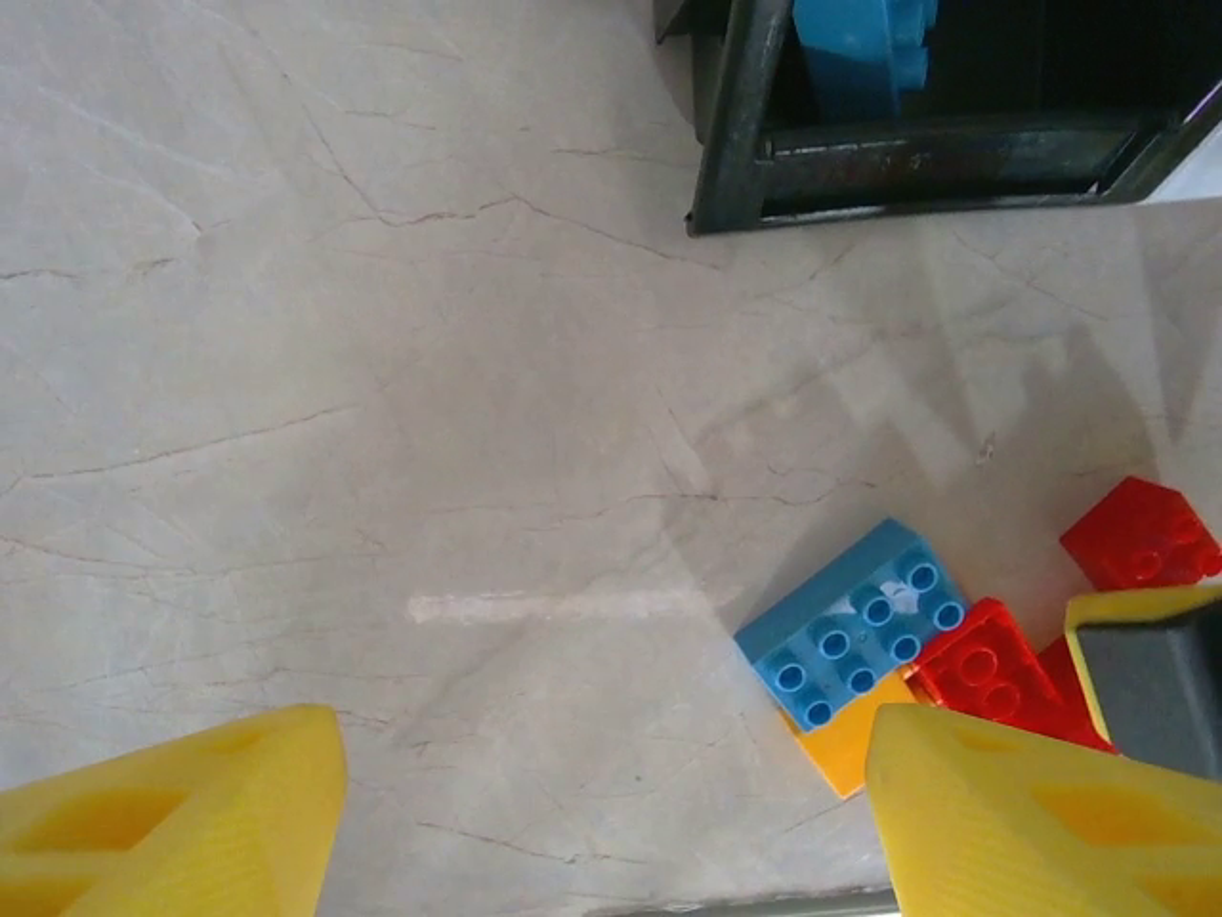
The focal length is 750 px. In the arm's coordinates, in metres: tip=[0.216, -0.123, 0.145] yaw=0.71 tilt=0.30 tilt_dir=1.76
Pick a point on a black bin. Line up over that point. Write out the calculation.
Black bin: pixel (919, 165)
Where the gripper would land: (534, 495)
Offset right in the image ≈ 0.089 m
Offset up in the image ≈ 0.086 m
Image right, in the arm's axes = (cos(yaw), sin(yaw)) = (cos(0.71), sin(0.71)) = (0.758, 0.652)
Image up, in the arm's axes = (-sin(yaw), cos(yaw)) = (-0.652, 0.758)
Move = offset right × image right + offset up × image up = 0.089 × (0.758, 0.652) + 0.086 × (-0.652, 0.758) = (0.011, 0.123) m
Target = tip + move = (0.216, -0.123) + (0.011, 0.123) = (0.227, 0.000) m
Distance to move = √(0.011² + 0.123²) = 0.123 m
Lined up before moving (within 0.02 m)? 0.123 ≥ 0.02, so no
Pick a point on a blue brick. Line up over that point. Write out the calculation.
Blue brick: pixel (860, 621)
Where the gripper would land: (534, 495)
Offset right in the image ≈ 0.095 m
Offset up in the image ≈ -0.038 m
Image right, in the arm's axes = (cos(yaw), sin(yaw)) = (cos(0.71), sin(0.71)) = (0.758, 0.652)
Image up, in the arm's axes = (-sin(yaw), cos(yaw)) = (-0.652, 0.758)
Move = offset right × image right + offset up × image up = 0.095 × (0.758, 0.652) + (-0.038) × (-0.652, 0.758) = (0.097, 0.033) m
Target = tip + move = (0.216, -0.123) + (0.097, 0.033) = (0.313, -0.090) m
Distance to move = √(0.097² + 0.033²) = 0.102 m
Lined up before moving (within 0.02 m)? 0.102 ≥ 0.02, so no
